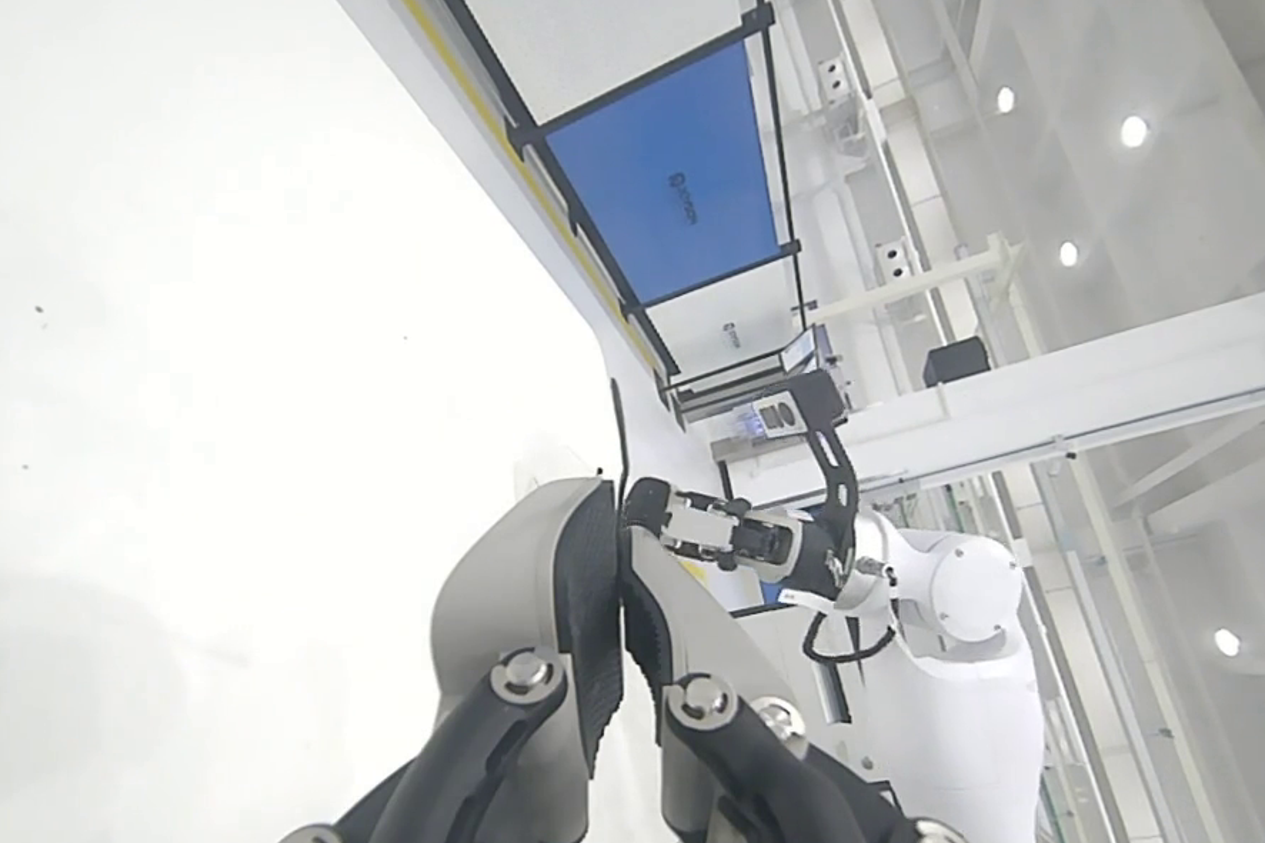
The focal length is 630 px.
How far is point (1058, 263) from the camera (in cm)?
365.7
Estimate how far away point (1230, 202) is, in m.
2.691
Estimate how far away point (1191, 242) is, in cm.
289.9
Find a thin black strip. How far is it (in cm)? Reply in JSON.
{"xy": [757, 17], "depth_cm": 183.5}
